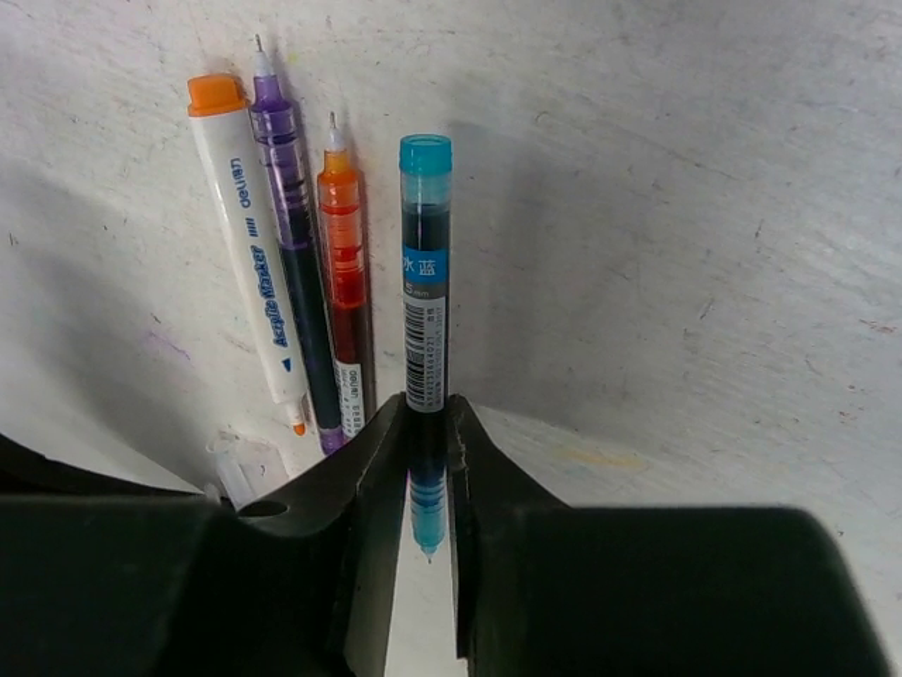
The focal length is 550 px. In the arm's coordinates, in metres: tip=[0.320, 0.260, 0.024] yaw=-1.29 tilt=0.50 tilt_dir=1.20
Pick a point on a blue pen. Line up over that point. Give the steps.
Blue pen: pixel (424, 270)
Going straight down, the gripper lands at: (427, 408)
Offset right in the image ≈ 0.005 m
Offset up in the image ≈ 0.045 m
Image right, in the arm's axes = (cos(yaw), sin(yaw)) = (cos(-1.29), sin(-1.29)) = (0.277, -0.961)
Image up, in the arm's axes = (-sin(yaw), cos(yaw)) = (0.961, 0.277)
Move = offset right · image right + offset up · image up = 0.005 · (0.277, -0.961) + 0.045 · (0.961, 0.277) = (0.045, 0.008) m
New position = tip + move = (0.320, 0.260) + (0.045, 0.008) = (0.365, 0.268) m
Length of the move = √(0.045² + 0.008²) = 0.046 m
Lined up to begin with (within 0.02 m)? 0.046 ≥ 0.02, so no
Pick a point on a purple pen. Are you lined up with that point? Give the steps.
Purple pen: pixel (289, 240)
Going straight down, the gripper lands at: (427, 408)
Offset right in the image ≈ -0.037 m
Offset up in the image ≈ 0.042 m
Image right, in the arm's axes = (cos(yaw), sin(yaw)) = (cos(-1.29), sin(-1.29)) = (0.277, -0.961)
Image up, in the arm's axes = (-sin(yaw), cos(yaw)) = (0.961, 0.277)
Move = offset right · image right + offset up · image up = -0.037 · (0.277, -0.961) + 0.042 · (0.961, 0.277) = (0.030, 0.047) m
New position = tip + move = (0.320, 0.260) + (0.030, 0.047) = (0.350, 0.307) m
Length of the move = √(0.030² + 0.047²) = 0.056 m
Lined up (within 0.02 m)? 0.056 ≥ 0.02, so no
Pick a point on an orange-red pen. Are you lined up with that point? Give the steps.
Orange-red pen: pixel (346, 270)
Going straight down, the gripper lands at: (427, 408)
Offset right in the image ≈ -0.021 m
Offset up in the image ≈ 0.037 m
Image right, in the arm's axes = (cos(yaw), sin(yaw)) = (cos(-1.29), sin(-1.29)) = (0.277, -0.961)
Image up, in the arm's axes = (-sin(yaw), cos(yaw)) = (0.961, 0.277)
Move = offset right · image right + offset up · image up = -0.021 · (0.277, -0.961) + 0.037 · (0.961, 0.277) = (0.030, 0.030) m
New position = tip + move = (0.320, 0.260) + (0.030, 0.030) = (0.350, 0.290) m
Length of the move = √(0.030² + 0.030²) = 0.042 m
Lined up (within 0.02 m)? 0.042 ≥ 0.02, so no
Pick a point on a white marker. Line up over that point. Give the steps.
White marker: pixel (247, 282)
Going straight down, the gripper lands at: (427, 408)
Offset right in the image ≈ -0.051 m
Offset up in the image ≈ 0.028 m
Image right, in the arm's axes = (cos(yaw), sin(yaw)) = (cos(-1.29), sin(-1.29)) = (0.277, -0.961)
Image up, in the arm's axes = (-sin(yaw), cos(yaw)) = (0.961, 0.277)
Move = offset right · image right + offset up · image up = -0.051 · (0.277, -0.961) + 0.028 · (0.961, 0.277) = (0.013, 0.057) m
New position = tip + move = (0.320, 0.260) + (0.013, 0.057) = (0.333, 0.317) m
Length of the move = √(0.013² + 0.057²) = 0.058 m
Lined up to begin with (within 0.02 m)? 0.058 ≥ 0.02, so no
